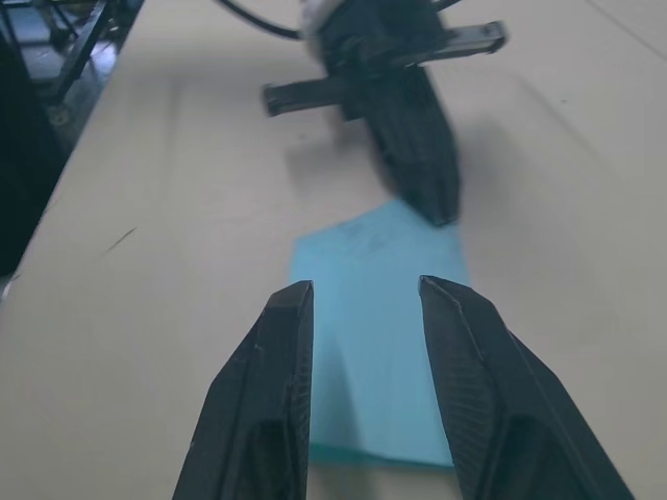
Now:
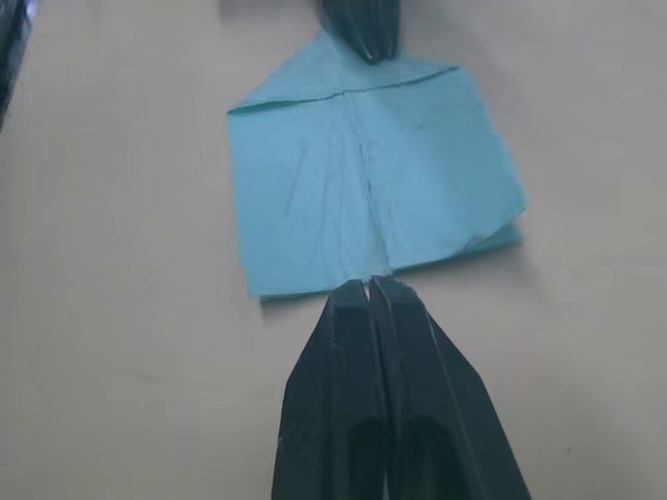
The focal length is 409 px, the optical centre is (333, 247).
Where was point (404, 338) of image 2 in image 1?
on the gripper
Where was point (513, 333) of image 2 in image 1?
out of view
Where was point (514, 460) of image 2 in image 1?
on the gripper
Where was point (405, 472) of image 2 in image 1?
on the gripper
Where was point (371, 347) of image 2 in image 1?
on the gripper
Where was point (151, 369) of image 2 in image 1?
out of view
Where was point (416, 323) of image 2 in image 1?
on the gripper
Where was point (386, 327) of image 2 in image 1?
on the gripper
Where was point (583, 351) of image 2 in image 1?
out of view
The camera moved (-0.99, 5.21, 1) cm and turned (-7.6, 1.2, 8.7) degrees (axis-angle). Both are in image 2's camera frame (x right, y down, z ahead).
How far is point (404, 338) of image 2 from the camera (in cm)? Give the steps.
Same point in image 1: it moves with the camera, so can't triangulate
Depth by eye ≈ 6.9 cm
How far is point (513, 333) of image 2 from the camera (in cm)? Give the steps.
Same point in image 1: out of view, so can't triangulate
Depth by eye ≈ 10.3 cm
